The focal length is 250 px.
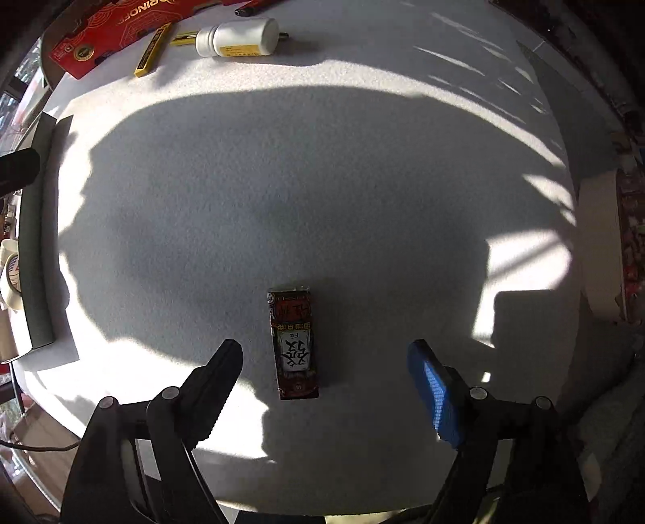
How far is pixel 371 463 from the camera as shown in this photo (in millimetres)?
176

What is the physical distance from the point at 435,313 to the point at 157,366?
0.232m

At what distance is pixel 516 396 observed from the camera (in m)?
0.188

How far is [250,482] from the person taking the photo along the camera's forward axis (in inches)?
6.63

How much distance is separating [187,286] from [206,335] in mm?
40

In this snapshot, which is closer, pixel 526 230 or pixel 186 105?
pixel 186 105

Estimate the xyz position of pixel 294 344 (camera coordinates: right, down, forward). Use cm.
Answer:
(-2.0, 4.4, 15.5)

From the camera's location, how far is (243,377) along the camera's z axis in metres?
0.170

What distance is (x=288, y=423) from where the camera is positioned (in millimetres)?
171

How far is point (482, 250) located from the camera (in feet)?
0.598

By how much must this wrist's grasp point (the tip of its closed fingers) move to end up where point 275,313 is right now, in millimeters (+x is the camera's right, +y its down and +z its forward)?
(-32, -12, 24)

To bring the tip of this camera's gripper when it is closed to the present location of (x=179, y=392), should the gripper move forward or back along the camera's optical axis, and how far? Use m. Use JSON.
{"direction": "back", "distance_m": 0.060}

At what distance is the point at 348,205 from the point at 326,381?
0.429 feet

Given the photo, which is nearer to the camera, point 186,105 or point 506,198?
point 186,105

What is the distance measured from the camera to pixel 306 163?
0.172 m

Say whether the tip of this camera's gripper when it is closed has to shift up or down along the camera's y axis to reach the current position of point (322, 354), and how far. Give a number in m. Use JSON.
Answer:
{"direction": "down", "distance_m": 0.021}

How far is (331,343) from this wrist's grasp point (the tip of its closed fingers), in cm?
4.6

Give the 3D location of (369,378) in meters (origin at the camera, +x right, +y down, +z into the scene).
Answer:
(0.033, 0.078, 0.176)

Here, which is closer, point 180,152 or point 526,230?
point 180,152

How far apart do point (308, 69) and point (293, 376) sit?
258 millimetres

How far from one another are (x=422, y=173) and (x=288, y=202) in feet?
0.360

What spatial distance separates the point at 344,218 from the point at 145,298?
6.73 inches

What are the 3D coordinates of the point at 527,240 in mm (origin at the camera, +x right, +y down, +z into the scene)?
(203, -35, 187)

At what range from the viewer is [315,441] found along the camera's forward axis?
173mm

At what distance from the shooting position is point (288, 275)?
0.172 m
